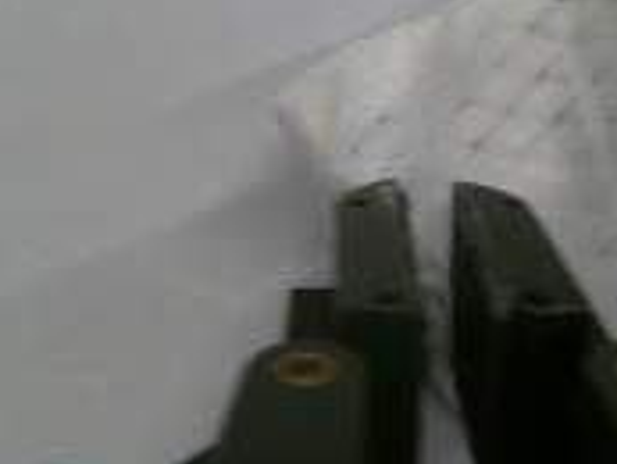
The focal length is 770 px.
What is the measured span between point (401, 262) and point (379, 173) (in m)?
0.03

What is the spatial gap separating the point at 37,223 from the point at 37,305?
1.3cm

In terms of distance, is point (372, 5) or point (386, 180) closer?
point (386, 180)

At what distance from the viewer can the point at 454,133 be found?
11.9 cm

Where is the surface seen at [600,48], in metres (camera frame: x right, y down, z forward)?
(0.048, -0.030, 0.124)

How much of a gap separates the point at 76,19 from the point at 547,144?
81mm

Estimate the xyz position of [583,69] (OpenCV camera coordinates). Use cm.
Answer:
(4.5, -2.6, 12.3)

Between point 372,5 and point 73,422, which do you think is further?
point 372,5

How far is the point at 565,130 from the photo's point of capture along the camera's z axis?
0.393ft

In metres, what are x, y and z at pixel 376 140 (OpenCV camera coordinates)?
(0.010, -0.014, 0.116)

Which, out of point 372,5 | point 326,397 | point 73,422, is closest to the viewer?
point 326,397

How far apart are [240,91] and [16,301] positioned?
0.161 ft

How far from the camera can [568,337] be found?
0.07m

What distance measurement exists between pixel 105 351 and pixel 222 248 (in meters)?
0.02

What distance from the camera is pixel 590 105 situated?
0.396 ft

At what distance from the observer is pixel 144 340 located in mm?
115

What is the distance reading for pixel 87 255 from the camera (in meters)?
0.12

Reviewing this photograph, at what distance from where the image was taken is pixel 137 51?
0.13 metres

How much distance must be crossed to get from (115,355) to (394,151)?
0.166 ft

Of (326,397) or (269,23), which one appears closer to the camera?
(326,397)

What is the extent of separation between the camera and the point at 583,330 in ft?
0.25

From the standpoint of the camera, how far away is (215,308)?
0.386 feet

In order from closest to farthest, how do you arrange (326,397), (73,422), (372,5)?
(326,397)
(73,422)
(372,5)
